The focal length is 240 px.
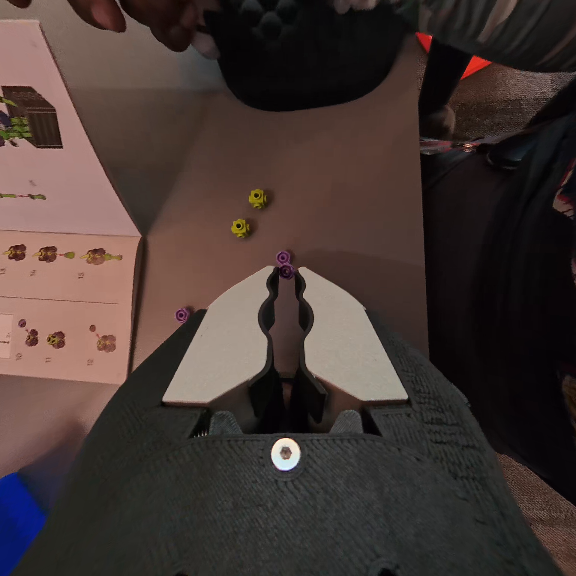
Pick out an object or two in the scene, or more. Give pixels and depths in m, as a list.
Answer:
- grey tabletop (343, 187): 0.164 m

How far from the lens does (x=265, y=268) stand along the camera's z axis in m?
0.12

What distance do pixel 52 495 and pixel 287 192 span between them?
0.25 m

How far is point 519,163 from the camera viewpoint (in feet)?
0.53

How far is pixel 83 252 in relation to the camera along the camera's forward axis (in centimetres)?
16.8

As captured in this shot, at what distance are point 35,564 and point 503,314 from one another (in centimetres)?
19.5

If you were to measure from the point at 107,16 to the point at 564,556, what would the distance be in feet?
4.61

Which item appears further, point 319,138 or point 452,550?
point 319,138

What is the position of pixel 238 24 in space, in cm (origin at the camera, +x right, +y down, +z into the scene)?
(-3.2, -17.4, 16.0)

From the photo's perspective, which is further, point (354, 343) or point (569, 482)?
point (569, 482)

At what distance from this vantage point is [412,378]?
6.8 cm

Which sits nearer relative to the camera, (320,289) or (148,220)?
(320,289)

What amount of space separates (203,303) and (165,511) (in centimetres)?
13.0

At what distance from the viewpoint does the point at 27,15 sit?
0.19 m

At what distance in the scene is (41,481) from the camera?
0.16 m

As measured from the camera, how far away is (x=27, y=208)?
15.6 centimetres

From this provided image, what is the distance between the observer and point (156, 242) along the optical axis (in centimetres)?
16.9

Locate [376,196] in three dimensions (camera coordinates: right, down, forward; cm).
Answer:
(6.0, -6.1, 16.2)
